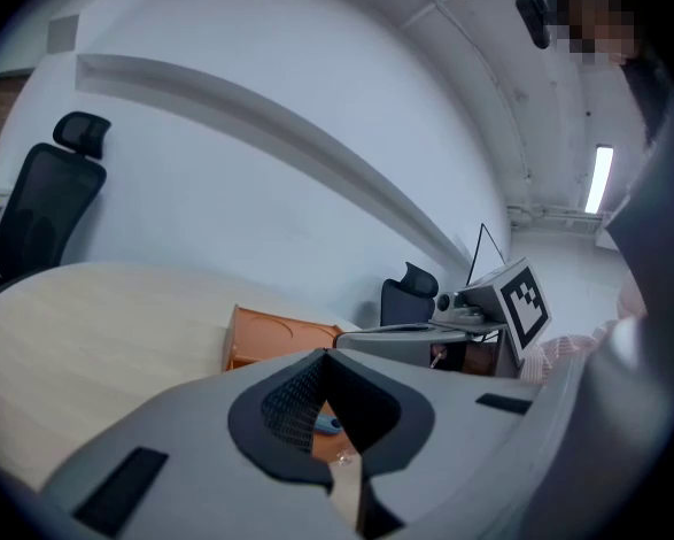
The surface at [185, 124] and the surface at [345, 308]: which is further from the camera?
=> surface at [345, 308]
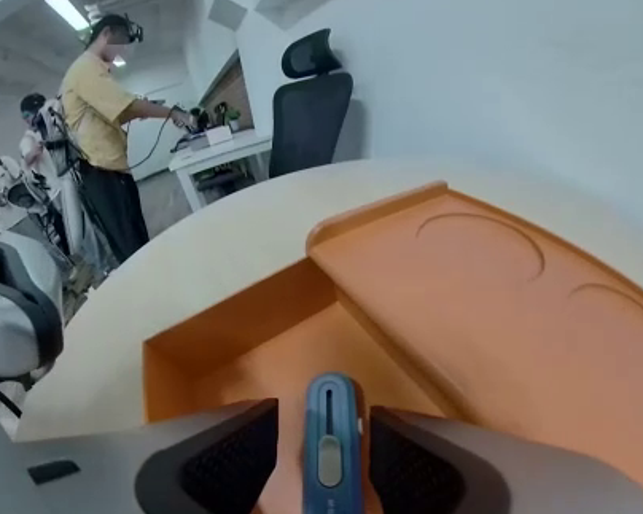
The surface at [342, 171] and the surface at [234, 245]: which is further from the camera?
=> surface at [342, 171]
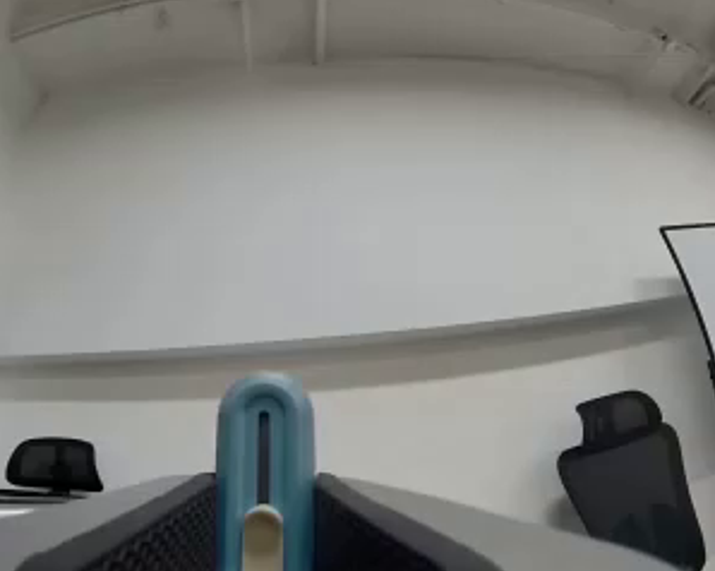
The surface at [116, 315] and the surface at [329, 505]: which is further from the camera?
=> surface at [116, 315]
